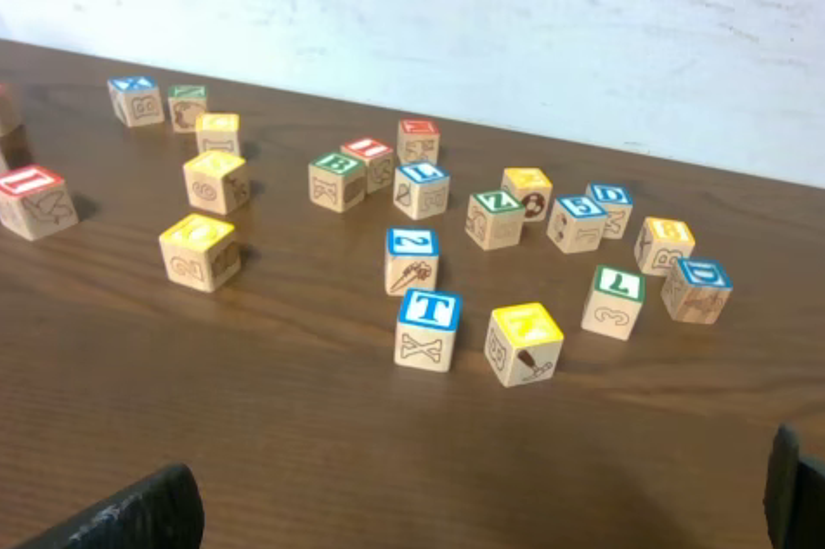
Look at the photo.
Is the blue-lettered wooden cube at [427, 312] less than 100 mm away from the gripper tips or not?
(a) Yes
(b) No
(b) No
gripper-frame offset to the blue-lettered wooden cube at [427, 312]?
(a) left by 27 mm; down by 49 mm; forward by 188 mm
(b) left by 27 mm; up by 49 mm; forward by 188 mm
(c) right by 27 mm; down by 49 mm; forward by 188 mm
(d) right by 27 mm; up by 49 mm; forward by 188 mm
(a) left by 27 mm; down by 49 mm; forward by 188 mm
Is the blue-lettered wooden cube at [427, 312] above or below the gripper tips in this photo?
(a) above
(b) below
(a) above
